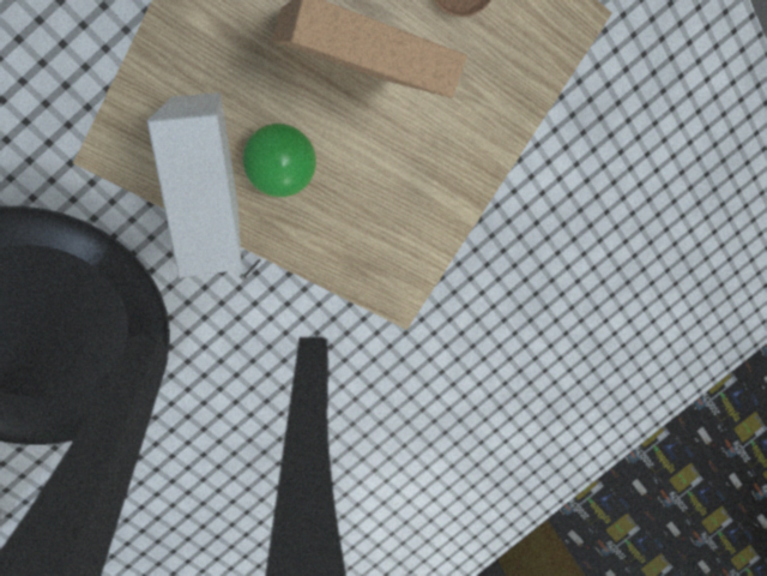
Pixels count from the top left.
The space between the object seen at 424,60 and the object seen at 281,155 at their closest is 54 millimeters.
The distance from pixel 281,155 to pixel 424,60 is 148 millimeters.
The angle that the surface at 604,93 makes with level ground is 0°.
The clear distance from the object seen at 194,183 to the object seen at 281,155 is 9 millimeters.
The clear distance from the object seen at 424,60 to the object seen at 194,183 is 56 millimeters.
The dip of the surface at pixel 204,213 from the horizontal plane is 0°.
